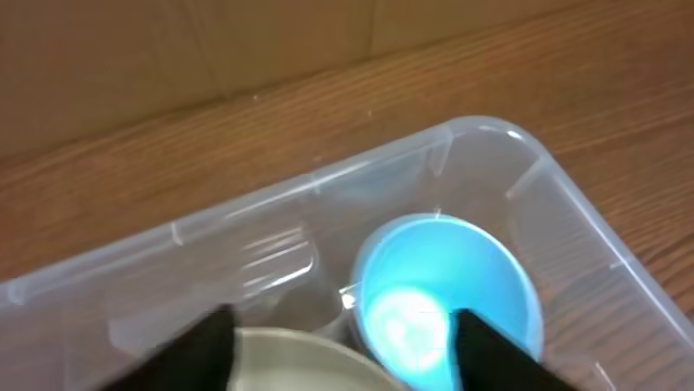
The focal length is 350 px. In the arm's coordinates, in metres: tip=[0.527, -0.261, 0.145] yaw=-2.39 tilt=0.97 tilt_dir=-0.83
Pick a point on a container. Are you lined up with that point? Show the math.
Container: pixel (258, 254)
Spot straight below the gripper: (344, 344)
Gap right in the picture ≈ -0.036 m
Gap up in the picture ≈ 0.033 m
Picture right, in the arm's axes = (cos(yaw), sin(yaw)) = (cos(-2.39), sin(-2.39)) = (-0.731, -0.683)
Picture up, in the arm's axes = (-sin(yaw), cos(yaw)) = (0.683, -0.731)
Move = gap right × picture right + gap up × picture up = -0.036 × (-0.731, -0.683) + 0.033 × (0.683, -0.731) = (0.049, 0.000) m
Target = tip + move = (0.527, -0.261) + (0.049, 0.000) = (0.576, -0.261) m
Distance to move = √(0.049² + 0.000²) = 0.049 m
Lined up (within 0.02 m)? 0.049 ≥ 0.02, so no
